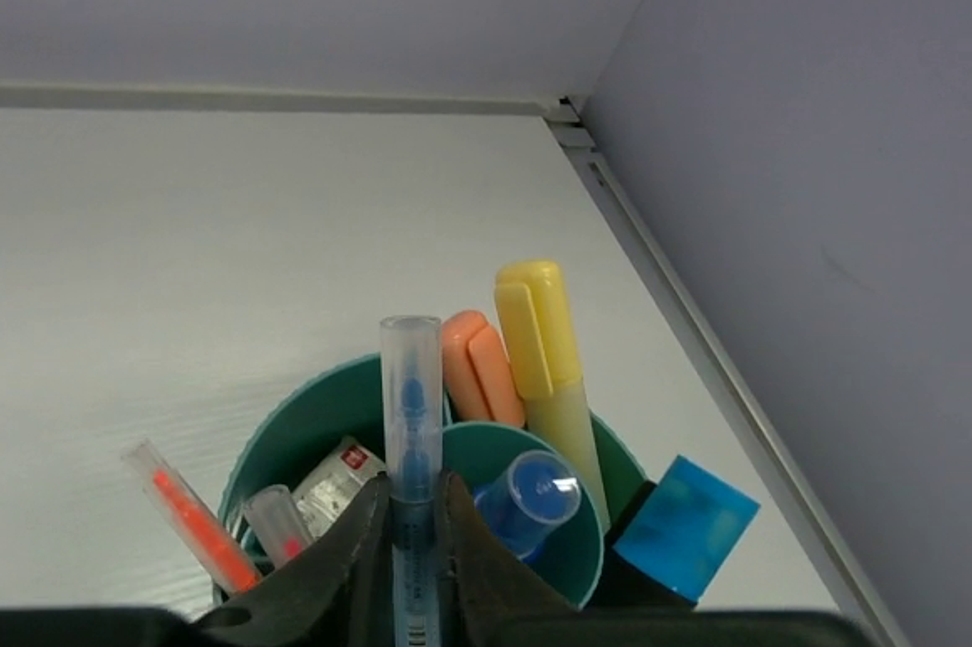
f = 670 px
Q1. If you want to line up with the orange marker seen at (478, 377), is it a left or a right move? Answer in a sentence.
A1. Horizontally, the orange marker seen at (478, 377) is offset from the gripper to the right.

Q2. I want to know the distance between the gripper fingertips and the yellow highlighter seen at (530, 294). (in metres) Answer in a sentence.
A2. The yellow highlighter seen at (530, 294) lies roughly 0.092 m from the fingertips.

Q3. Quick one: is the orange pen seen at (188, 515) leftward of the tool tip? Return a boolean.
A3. true

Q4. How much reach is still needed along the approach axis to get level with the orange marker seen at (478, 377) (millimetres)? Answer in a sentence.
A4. Looking down the gripper's axis, the fingertips are behind the orange marker seen at (478, 377) by 68 mm.

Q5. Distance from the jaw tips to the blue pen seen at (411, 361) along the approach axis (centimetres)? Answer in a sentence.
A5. Ignoring sideways offset, the blue pen seen at (411, 361) is ahead of the fingertips along the approach axis by 1.2 cm.

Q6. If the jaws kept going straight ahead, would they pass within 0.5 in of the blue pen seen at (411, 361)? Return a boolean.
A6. false

